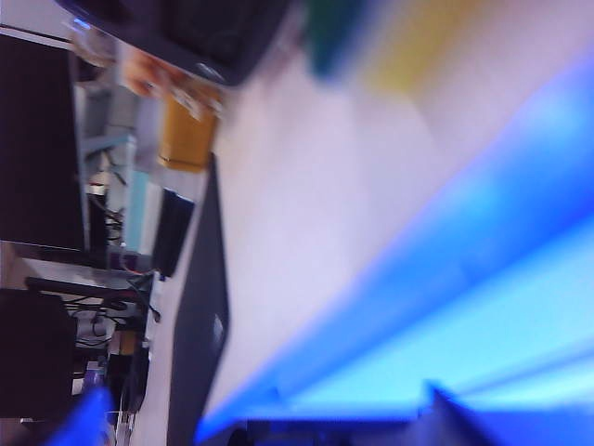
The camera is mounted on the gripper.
Okay, the spot at pixel (410, 229) versus the spot at pixel (506, 113): which one's closer to the camera?
Answer:
the spot at pixel (506, 113)
what depth is the spot at pixel (578, 114) at
In mm, please.
Answer:
78 millimetres
How far is it from the spot at pixel (317, 142) over to the spot at pixel (578, 114), in mm?
Answer:
114 millimetres
What distance is there between the spot at pixel (506, 113) and the spot at pixel (99, 19), in mm?
Answer:
251 millimetres
Next, the distance between the spot at pixel (410, 229) and the spot at pixel (103, 285). In mm, please.
Answer:
1420 millimetres
